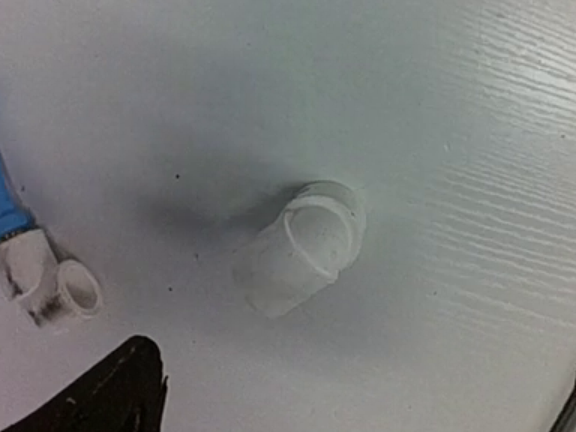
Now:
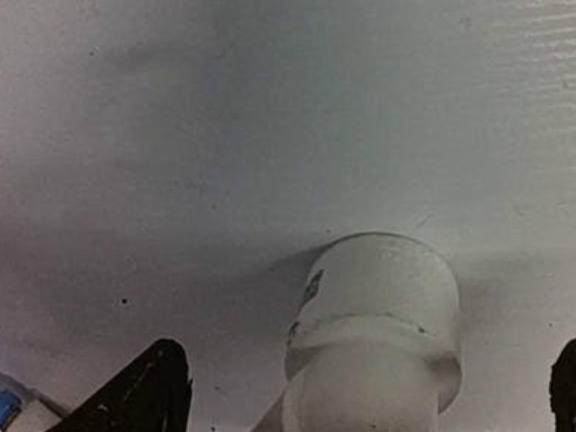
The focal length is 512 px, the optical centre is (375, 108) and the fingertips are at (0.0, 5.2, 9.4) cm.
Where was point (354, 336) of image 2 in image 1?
[323, 205]
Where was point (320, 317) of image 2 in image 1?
[308, 195]
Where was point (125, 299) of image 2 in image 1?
[178, 175]
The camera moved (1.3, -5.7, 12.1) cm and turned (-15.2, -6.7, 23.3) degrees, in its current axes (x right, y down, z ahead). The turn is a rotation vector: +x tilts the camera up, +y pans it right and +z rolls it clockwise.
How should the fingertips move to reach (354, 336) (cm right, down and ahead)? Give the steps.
Same point in image 1: (323, 205)
Lens distortion: large, but it mostly cancels out here
Without the rotation = (323, 205) rotated by (15.2, 6.7, -23.3) degrees = (397, 72)
Disparity in y = 72 − 336 = -264 px
Pixels from centre = 72 − 108 = -36 px
Depth = (focal length × move down − pixels from centre × move ahead) / disparity = (512 × (-5.7) − (-36) × 12.1) / (-264) = (-2918.4 − (-435.6)) / (-264) = -2482.8 / (-264) = 9.4 cm
Right of the camera ≈ -0.4 cm
Down from the camera ≈ 4.5 cm
From the fingertips = (right, down, depth) − fingertips = (-0.4, 4.5, 9.4) − (0.0, 5.2, 9.4) = (-0.4, -0.7, 0.0) cm
Is that point where the fingertips would close? yes
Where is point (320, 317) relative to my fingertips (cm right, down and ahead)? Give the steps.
Same point in image 1: (308, 195)
Lens distortion: large, but it mostly cancels out here
Without the rotation = (308, 195) rotated by (15.2, 6.7, -23.3) degrees = (379, 69)
Disparity in y = 69 − 317 = -248 px
Pixels from centre = 69 − 108 = -39 px
Depth = (focal length × move down − pixels from centre × move ahead) / disparity = (512 × (-5.7) − (-39) × 12.1) / (-248) = (-2918.4 − (-471.9)) / (-248) = -2446.5 / (-248) = 9.9 cm
Right of the camera ≈ -1.1 cm
Down from the camera ≈ 4.3 cm
From the fingertips = (right, down, depth) − fingertips = (-1.1, 4.3, 9.9) − (0.0, 5.2, 9.4) = (-1.1, -0.9, 0.5) cm
Is that point where the fingertips would close? maybe
